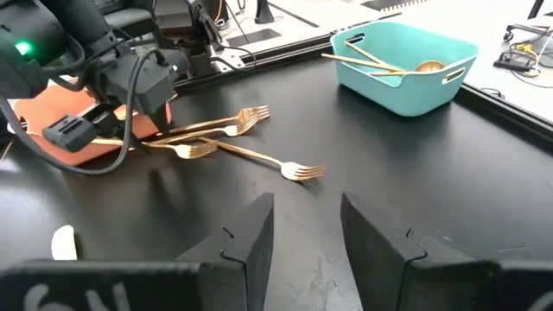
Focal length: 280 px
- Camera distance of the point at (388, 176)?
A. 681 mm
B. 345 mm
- B.
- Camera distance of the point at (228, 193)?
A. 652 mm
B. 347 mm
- B.
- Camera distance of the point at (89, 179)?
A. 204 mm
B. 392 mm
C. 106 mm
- B.
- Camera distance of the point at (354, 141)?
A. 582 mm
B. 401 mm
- B.
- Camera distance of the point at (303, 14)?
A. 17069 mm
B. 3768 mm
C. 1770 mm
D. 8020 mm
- B.
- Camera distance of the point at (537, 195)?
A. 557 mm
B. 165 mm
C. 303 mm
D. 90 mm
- C.
